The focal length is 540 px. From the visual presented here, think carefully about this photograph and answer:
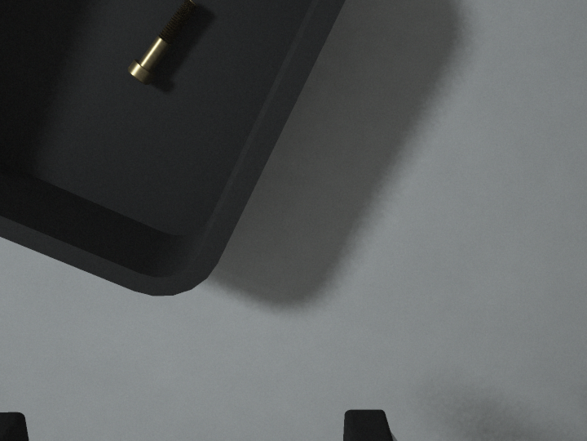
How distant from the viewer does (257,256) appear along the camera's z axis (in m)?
0.234

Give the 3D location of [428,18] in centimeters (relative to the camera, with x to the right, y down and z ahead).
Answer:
(5.2, -7.7, 20.7)

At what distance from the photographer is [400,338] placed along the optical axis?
250 mm

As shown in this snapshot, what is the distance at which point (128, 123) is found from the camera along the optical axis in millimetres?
211

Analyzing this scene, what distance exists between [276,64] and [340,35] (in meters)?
0.027

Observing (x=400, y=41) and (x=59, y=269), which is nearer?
(x=400, y=41)

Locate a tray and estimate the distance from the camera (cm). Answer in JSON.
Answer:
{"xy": [138, 144], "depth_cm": 21.3}

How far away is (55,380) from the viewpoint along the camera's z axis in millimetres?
248

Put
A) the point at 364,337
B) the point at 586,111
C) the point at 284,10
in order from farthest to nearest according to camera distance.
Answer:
the point at 364,337 → the point at 586,111 → the point at 284,10

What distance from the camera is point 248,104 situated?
211 mm

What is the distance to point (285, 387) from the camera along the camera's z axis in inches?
10.06

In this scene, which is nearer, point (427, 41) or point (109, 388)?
point (427, 41)

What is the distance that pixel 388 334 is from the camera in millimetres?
249

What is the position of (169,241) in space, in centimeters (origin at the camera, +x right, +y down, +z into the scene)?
(-5.0, 0.8, 21.9)

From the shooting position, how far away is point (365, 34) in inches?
8.16

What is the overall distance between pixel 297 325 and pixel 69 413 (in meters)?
0.116

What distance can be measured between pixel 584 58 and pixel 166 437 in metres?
0.248

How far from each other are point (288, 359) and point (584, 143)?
0.159 metres
